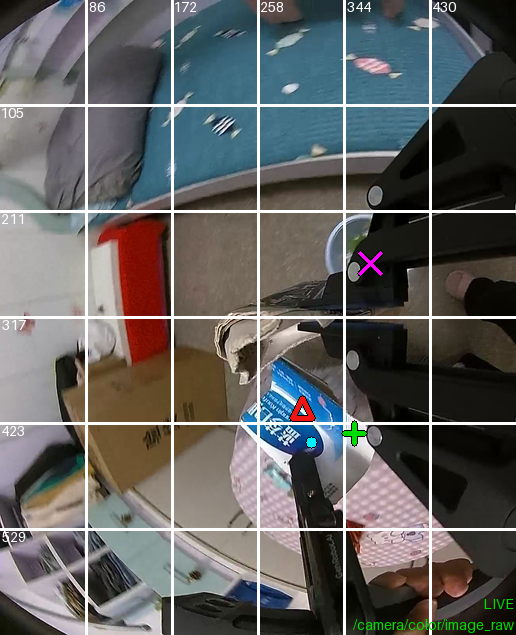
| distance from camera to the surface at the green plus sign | 0.139 meters. |
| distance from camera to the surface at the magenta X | 0.070 meters. |
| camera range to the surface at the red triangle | 0.170 meters. |
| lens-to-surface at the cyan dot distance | 0.159 meters. |
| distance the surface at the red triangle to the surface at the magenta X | 0.132 meters. |
